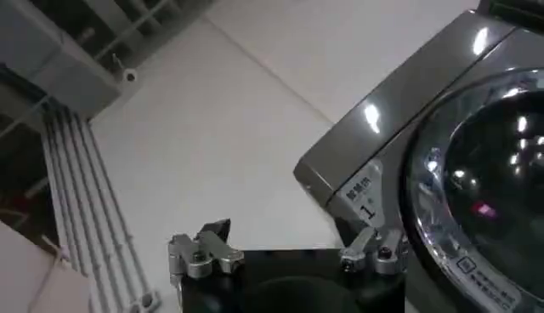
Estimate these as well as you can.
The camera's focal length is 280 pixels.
If I'm looking through this camera, how far away is the spot at [157, 230]? Answer in metres.
Answer:
About 1.65 meters
The spot at [85, 75] is less than 1 meter from camera, true?
Answer:
Nope
Checking: how far is the spot at [193, 105] from my camera right now? Answer in metres.
Answer:
About 2.10 meters
When you look at this photo, can you tell me which of the two, the spot at [155, 85] or the spot at [303, 110], is positioned farther away from the camera that took it?
Answer:
The spot at [155, 85]
Depth estimate for the spot at [394, 26], please. Answer in metres.
Answer:
About 1.80 meters
